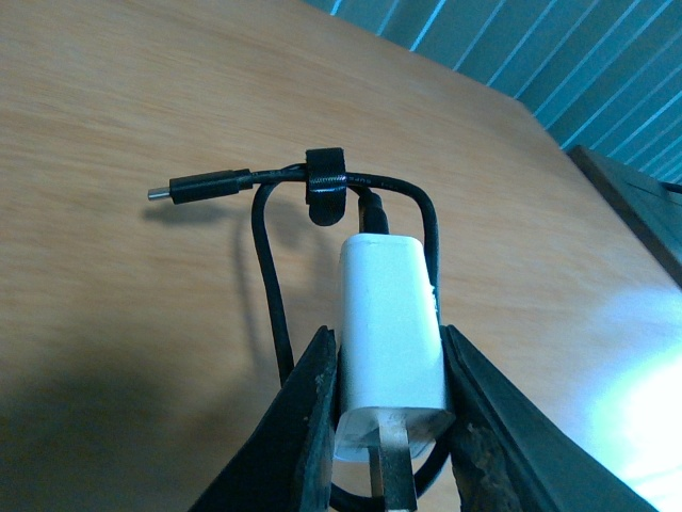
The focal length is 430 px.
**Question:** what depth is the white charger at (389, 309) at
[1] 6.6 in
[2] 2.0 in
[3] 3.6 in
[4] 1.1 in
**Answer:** 3

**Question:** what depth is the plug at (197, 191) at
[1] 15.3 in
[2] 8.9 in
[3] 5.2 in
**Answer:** 3

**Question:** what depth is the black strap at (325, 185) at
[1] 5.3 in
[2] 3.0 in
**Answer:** 1

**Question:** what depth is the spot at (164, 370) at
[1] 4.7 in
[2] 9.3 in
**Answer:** 1

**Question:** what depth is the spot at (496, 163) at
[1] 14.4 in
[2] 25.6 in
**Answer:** 1

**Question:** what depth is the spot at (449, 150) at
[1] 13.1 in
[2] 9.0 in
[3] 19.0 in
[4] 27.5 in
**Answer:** 1

